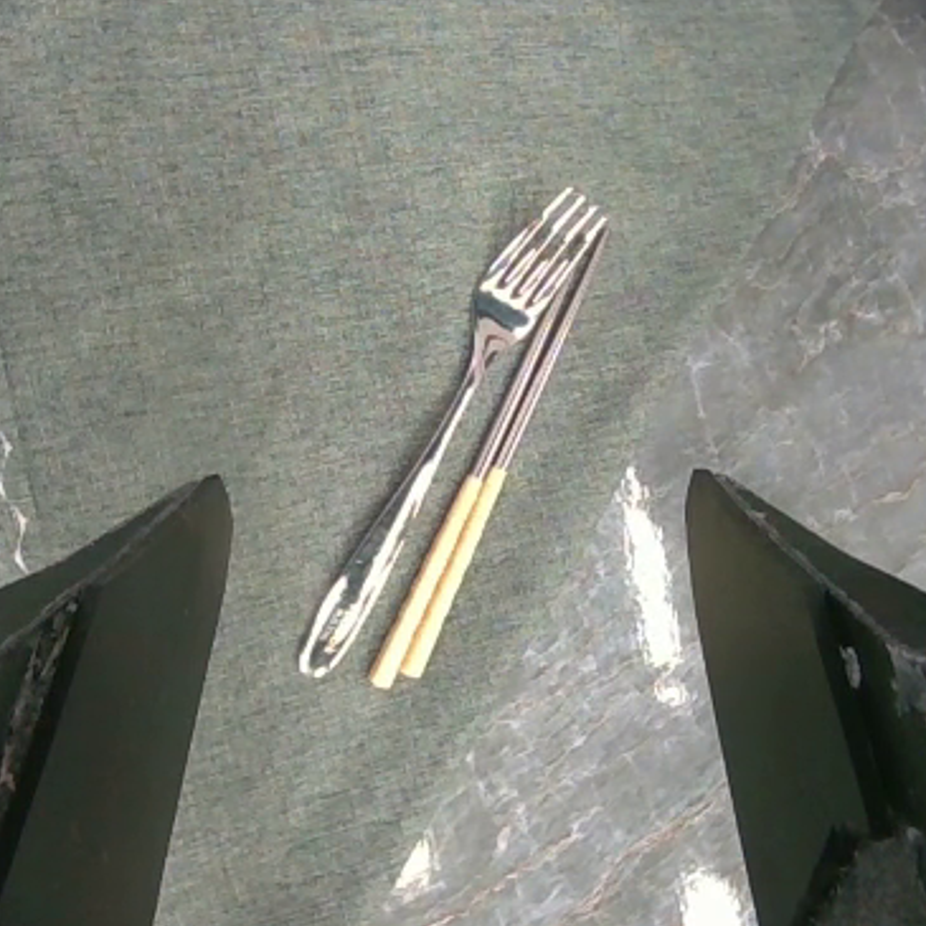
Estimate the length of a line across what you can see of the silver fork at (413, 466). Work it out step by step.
Actual size ≈ 20.1 cm
Opposite edges: (299, 658), (576, 194)
Size in pixels = √((576 - 299)² + (658 - 194)²) = 540 px
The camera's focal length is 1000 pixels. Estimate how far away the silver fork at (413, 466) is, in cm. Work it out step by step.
Depth = focal length × actual size / size in pixels = 1000 × 20.1 / 540 = 37.2 cm
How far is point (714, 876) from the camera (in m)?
0.416
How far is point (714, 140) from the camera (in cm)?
42.0
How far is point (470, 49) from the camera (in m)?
0.370
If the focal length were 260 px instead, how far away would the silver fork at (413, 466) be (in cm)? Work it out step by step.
Depth = focal length × actual size / size in pixels = 260 × 20.1 / 540 = 9.7 cm
